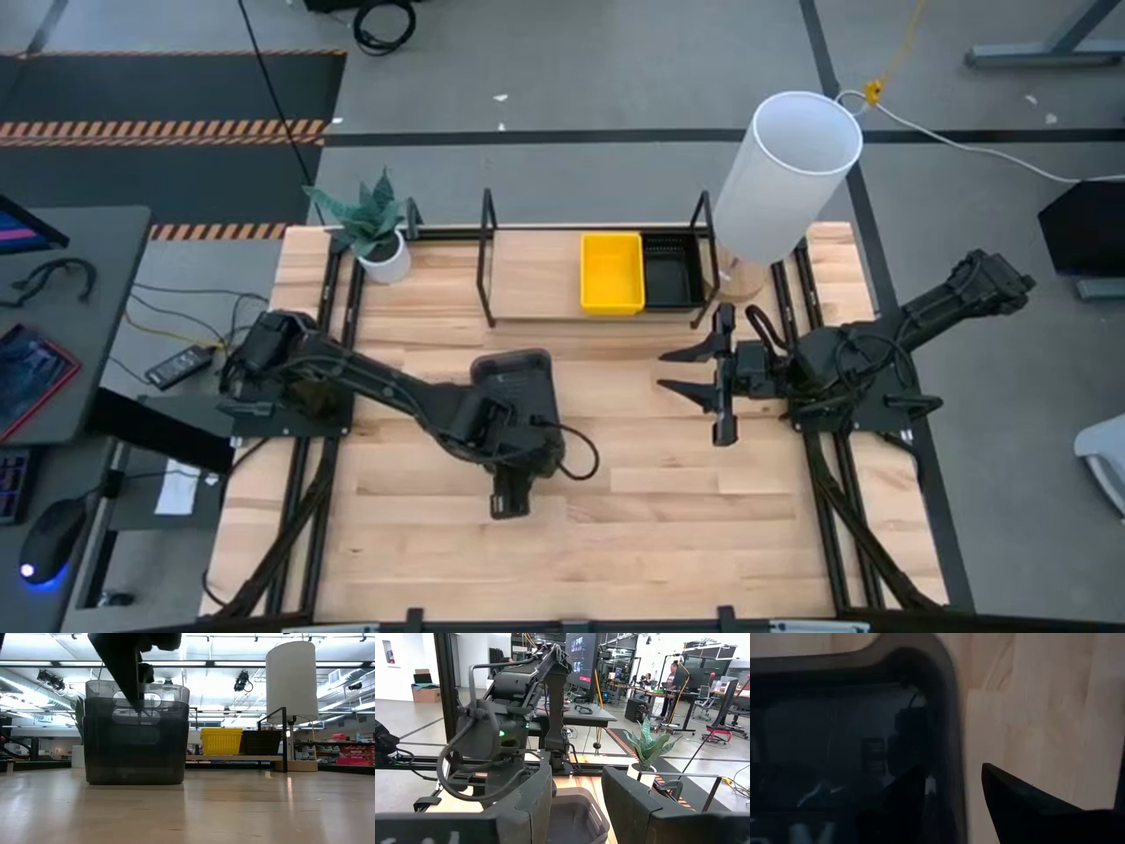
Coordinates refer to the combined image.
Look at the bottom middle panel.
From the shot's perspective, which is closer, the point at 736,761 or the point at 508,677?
the point at 508,677

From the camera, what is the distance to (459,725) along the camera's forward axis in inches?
10.19

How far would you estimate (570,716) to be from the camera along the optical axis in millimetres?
1068

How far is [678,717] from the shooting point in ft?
15.704

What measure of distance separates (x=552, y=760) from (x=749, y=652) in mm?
5885

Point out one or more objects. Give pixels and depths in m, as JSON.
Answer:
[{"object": "big monitor", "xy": [581, 659], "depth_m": 1.078}]

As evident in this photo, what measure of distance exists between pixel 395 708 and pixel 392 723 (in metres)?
1.165

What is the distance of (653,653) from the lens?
4.978m

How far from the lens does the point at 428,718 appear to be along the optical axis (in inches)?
153.63

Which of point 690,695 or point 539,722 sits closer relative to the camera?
point 539,722

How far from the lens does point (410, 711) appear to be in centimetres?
419.3

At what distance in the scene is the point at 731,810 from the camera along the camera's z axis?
6.713 feet

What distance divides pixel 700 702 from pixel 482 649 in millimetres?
5660

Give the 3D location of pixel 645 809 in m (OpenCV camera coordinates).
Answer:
(0.028, 0.023, 0.063)

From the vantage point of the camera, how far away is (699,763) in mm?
3055

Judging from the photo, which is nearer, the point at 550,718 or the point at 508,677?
the point at 508,677

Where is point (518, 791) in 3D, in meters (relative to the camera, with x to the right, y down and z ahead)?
(-0.017, 0.020, 0.072)

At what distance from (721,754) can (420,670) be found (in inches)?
281.87
